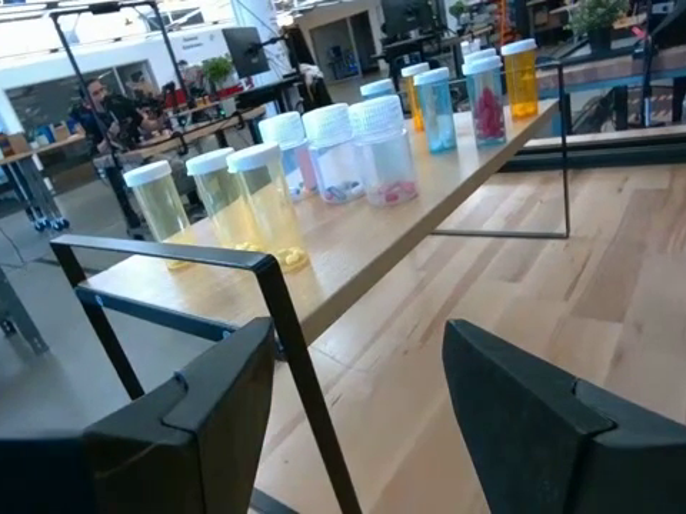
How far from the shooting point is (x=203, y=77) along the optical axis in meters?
4.024

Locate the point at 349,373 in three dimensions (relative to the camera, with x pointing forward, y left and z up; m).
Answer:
(0.383, -0.005, -0.096)

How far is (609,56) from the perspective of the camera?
1.560 m

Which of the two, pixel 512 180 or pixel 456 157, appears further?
pixel 512 180

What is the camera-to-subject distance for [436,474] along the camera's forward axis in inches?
10.83

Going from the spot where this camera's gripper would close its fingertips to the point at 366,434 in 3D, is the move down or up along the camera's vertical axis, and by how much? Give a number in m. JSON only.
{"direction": "down", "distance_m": 0.102}

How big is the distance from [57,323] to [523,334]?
3.087m

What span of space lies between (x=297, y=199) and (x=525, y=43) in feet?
0.786

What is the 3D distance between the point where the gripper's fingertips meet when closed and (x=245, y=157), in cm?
14.4

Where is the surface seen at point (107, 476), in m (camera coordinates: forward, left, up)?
(0.035, 0.018, -0.017)

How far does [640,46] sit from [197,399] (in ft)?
6.062

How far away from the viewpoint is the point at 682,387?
0.951 feet

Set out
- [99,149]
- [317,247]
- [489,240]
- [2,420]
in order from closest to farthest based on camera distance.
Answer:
[317,247], [489,240], [2,420], [99,149]

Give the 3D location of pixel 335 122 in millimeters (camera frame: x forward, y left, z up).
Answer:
(303, 5, 88)

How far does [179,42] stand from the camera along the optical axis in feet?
13.831

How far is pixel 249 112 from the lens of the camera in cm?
393.7

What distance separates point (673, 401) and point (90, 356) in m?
2.541

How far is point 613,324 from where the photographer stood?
359 millimetres

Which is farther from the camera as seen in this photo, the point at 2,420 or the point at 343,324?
the point at 2,420

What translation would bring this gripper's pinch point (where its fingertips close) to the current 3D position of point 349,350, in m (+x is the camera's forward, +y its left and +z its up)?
(0.303, 0.001, -0.063)

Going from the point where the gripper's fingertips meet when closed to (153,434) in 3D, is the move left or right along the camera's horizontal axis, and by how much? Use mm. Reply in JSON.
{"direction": "left", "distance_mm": 29}

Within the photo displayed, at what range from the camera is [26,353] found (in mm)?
2490

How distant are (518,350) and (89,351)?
2.665 m

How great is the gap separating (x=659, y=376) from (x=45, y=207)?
555.3 cm

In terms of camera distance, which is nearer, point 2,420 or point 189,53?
point 2,420

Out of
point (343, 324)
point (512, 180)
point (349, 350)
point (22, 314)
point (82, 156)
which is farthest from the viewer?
point (82, 156)

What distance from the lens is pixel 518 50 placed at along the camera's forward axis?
396 mm
